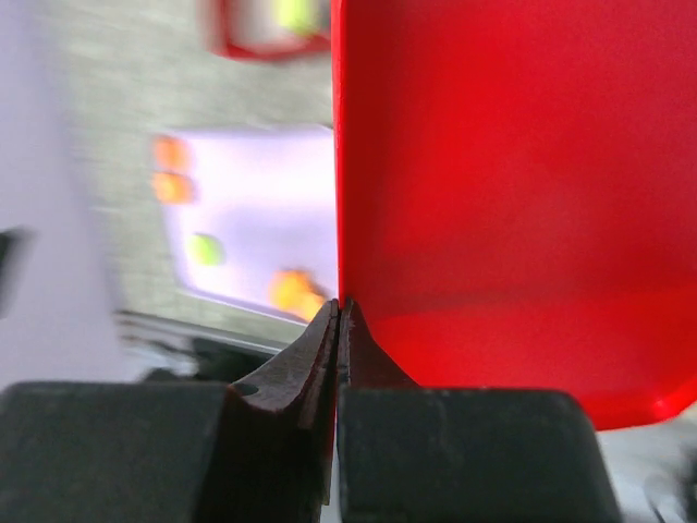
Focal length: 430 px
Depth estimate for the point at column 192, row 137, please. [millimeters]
528 mm

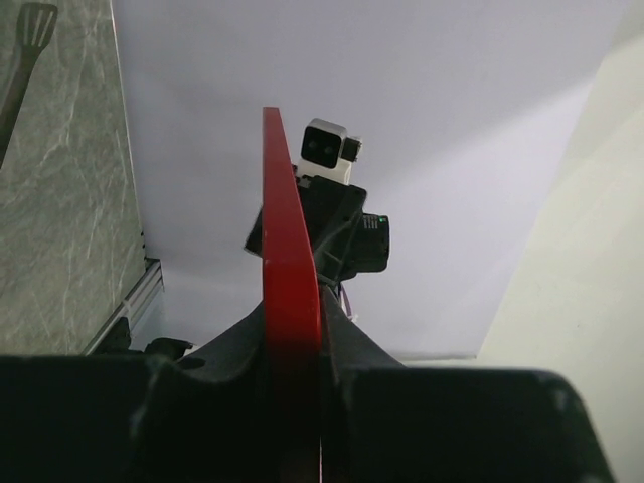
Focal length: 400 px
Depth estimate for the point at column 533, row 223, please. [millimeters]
896 mm

